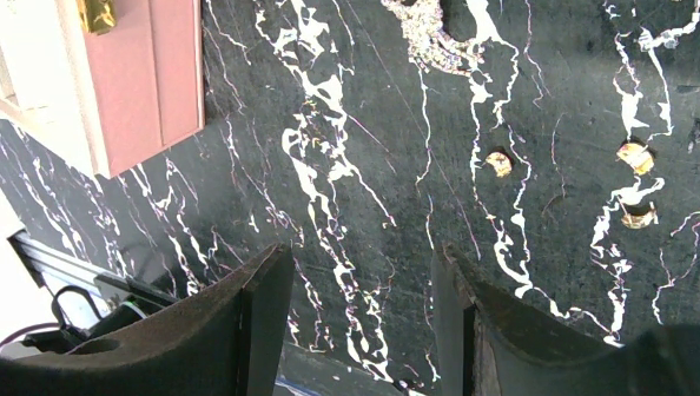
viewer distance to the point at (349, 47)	264 mm
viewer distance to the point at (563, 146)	222 mm
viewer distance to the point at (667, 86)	186 mm
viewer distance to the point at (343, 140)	300 mm
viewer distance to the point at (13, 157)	629 mm
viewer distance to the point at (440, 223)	289 mm
